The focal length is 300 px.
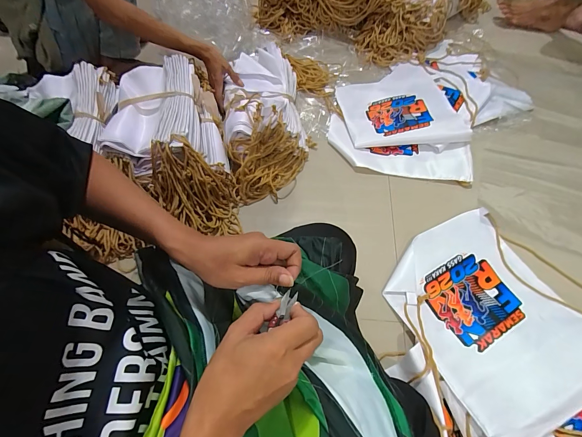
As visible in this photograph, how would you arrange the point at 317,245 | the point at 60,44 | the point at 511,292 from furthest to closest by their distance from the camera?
the point at 60,44 → the point at 511,292 → the point at 317,245

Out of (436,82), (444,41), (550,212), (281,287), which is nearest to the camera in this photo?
(281,287)

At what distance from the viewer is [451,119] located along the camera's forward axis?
842 mm

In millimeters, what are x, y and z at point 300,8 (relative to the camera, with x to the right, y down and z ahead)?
(34, -733, 1044)

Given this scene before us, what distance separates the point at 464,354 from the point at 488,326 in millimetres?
77

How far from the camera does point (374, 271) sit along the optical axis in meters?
0.664

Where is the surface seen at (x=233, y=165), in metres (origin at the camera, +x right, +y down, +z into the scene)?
(-0.157, -0.144, 0.814)

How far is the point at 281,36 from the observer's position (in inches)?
41.31

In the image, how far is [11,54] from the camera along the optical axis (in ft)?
3.701

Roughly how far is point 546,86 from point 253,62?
0.947 m

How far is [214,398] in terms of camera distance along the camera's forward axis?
0.909 ft

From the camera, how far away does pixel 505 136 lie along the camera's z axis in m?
0.827

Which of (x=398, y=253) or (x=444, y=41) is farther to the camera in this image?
(x=444, y=41)

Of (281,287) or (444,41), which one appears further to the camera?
(444,41)

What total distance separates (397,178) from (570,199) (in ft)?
1.374

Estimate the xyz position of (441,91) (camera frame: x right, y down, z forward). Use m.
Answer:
(0.462, -0.389, 0.919)

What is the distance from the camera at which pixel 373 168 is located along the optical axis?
0.801 m

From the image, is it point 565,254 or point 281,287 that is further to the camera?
point 565,254

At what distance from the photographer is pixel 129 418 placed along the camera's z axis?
0.886 ft

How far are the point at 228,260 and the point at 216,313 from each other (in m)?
0.103

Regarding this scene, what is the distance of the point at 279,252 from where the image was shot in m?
0.361

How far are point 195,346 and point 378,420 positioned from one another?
0.889 feet

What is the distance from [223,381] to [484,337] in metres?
0.521
